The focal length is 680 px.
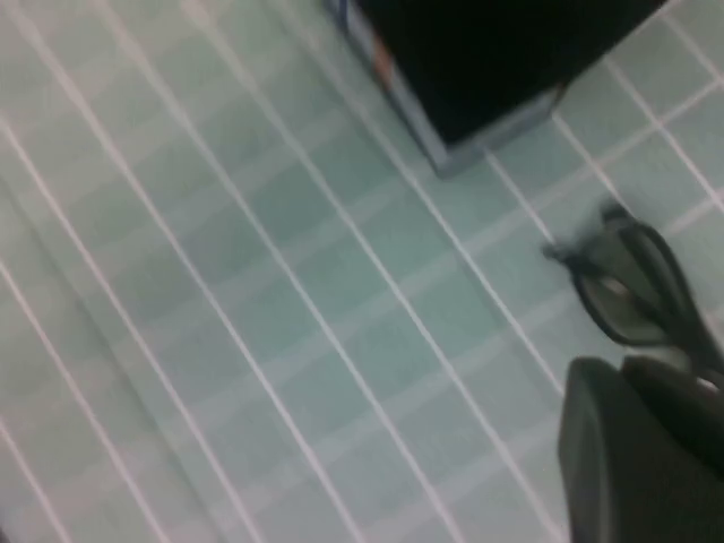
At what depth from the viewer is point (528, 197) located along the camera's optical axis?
1.165ft

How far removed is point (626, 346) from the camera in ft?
1.127

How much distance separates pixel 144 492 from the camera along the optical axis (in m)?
0.330

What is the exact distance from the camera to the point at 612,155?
35.9 centimetres

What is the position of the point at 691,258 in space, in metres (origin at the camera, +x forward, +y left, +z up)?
(0.351, -0.168, 0.014)

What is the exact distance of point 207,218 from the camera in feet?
1.153

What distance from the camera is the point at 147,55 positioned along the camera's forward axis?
1.206 ft

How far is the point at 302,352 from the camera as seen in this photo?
341 millimetres

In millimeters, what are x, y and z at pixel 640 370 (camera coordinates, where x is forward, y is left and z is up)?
(109, -44, -13)

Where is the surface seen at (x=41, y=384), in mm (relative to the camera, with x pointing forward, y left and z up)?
(337, 155, -48)

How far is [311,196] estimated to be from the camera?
354 mm

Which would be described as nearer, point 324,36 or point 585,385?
point 585,385

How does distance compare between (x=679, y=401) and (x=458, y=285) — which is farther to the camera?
(x=458, y=285)

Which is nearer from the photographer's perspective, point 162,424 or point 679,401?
point 679,401

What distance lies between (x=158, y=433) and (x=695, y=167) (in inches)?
11.92

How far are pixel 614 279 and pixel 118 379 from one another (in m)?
0.251

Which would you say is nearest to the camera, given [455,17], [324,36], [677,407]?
[677,407]

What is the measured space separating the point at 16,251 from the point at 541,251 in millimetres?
265

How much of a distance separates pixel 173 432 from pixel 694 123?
0.309 metres

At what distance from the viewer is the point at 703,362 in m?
0.340

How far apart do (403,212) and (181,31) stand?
0.507ft

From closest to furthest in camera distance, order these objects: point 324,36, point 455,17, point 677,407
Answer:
1. point 677,407
2. point 455,17
3. point 324,36

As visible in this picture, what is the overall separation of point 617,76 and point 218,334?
0.813 ft
